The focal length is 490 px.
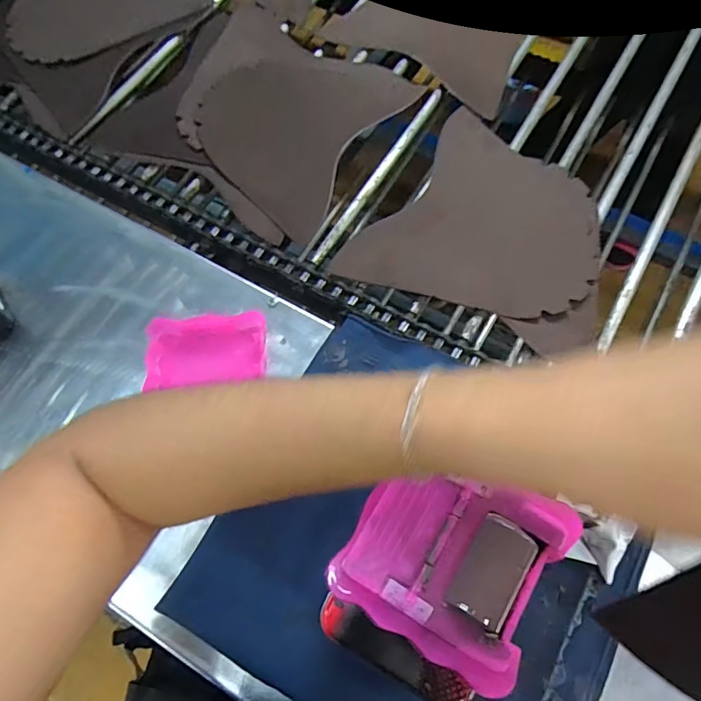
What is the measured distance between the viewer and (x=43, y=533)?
18.9 centimetres

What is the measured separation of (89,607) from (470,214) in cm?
47.6

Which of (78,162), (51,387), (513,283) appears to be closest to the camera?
(51,387)

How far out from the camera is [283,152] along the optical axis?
0.570m

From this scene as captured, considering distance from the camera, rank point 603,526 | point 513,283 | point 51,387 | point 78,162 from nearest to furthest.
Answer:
point 603,526
point 51,387
point 513,283
point 78,162

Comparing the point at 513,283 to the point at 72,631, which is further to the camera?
the point at 513,283

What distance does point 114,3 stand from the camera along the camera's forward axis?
681mm

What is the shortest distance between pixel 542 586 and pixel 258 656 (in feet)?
0.723

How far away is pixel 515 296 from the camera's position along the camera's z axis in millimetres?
488

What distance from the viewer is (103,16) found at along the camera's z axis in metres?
0.669

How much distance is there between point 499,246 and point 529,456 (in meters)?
0.408

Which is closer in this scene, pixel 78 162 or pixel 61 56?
pixel 78 162

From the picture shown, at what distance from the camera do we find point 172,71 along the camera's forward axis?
0.627 meters

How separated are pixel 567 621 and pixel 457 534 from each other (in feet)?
0.557

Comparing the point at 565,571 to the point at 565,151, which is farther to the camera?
the point at 565,151

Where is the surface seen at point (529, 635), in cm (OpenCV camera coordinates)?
(13.3, 21.3, 34.7)

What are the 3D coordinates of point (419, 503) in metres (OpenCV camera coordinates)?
(0.038, 0.086, 0.264)

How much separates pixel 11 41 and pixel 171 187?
332 millimetres

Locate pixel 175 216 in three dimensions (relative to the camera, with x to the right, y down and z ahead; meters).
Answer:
(-0.193, -0.144, 0.543)

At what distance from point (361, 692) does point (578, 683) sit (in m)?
0.156

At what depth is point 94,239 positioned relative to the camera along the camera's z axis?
0.493 m

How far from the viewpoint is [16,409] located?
17.21 inches

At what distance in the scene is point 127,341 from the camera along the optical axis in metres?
0.450
